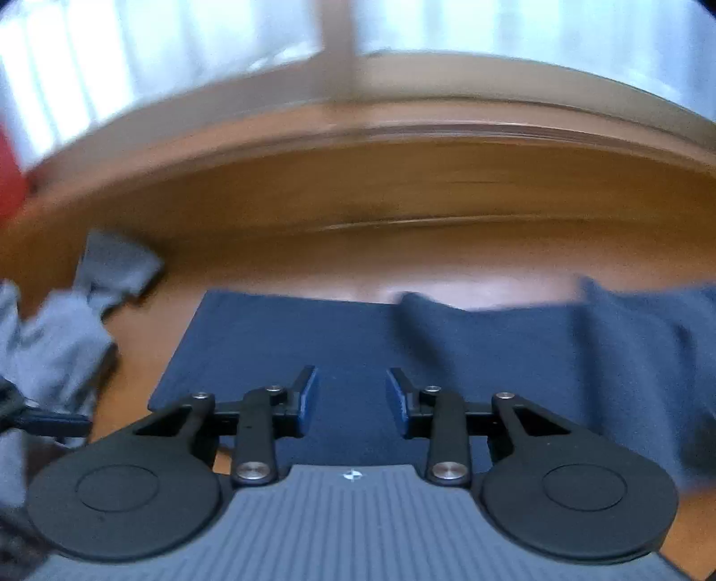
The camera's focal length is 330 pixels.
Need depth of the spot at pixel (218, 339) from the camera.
That's 22.5 centimeters.

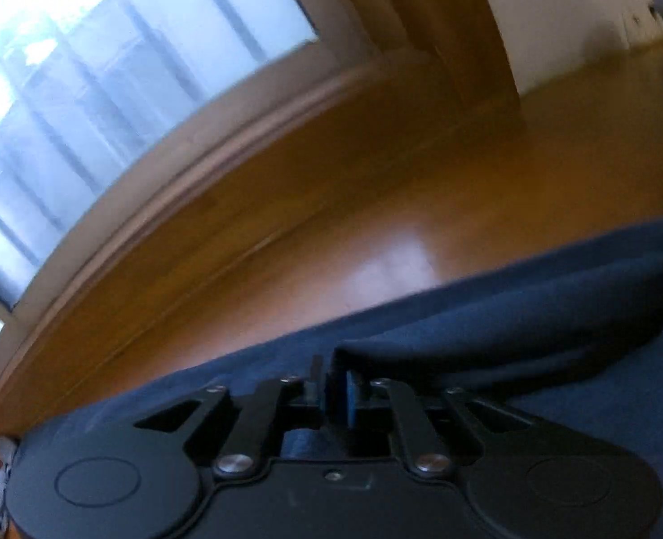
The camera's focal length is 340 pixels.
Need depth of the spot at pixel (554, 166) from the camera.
That's 23.2 centimeters.

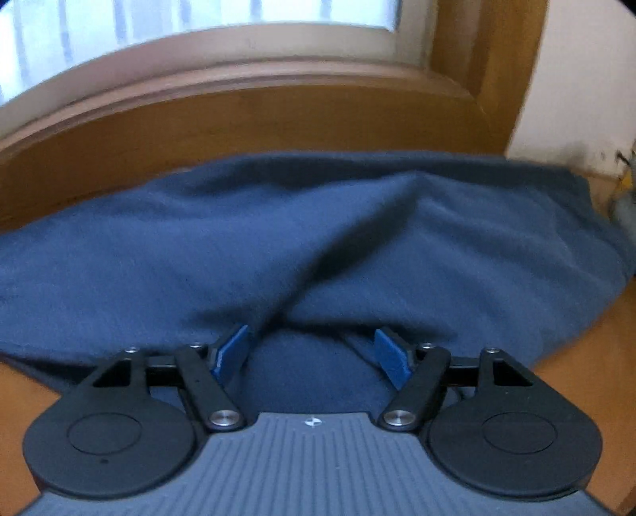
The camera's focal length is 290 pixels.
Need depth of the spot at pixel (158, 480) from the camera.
That's 3.3 centimeters.

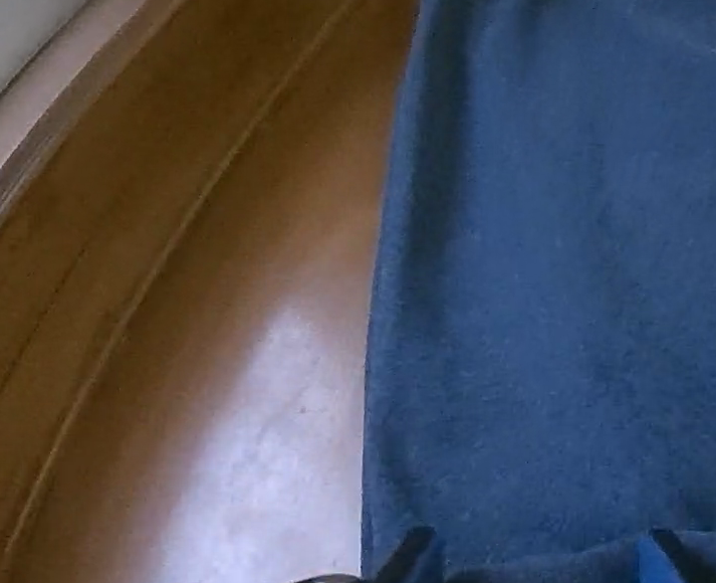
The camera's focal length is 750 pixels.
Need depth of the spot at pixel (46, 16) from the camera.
That's 41.0 centimeters.

